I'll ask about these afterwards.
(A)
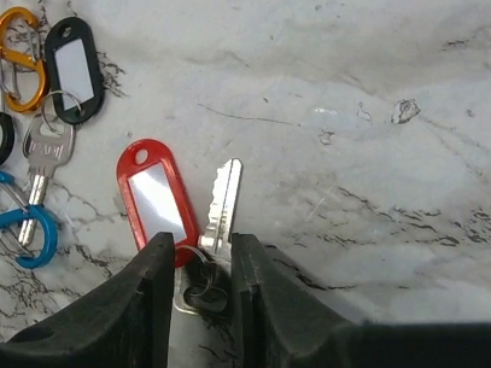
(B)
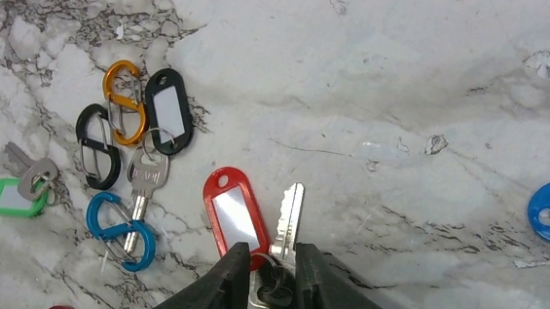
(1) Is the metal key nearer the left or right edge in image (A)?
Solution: left
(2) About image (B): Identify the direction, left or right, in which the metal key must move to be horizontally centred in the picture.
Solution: right
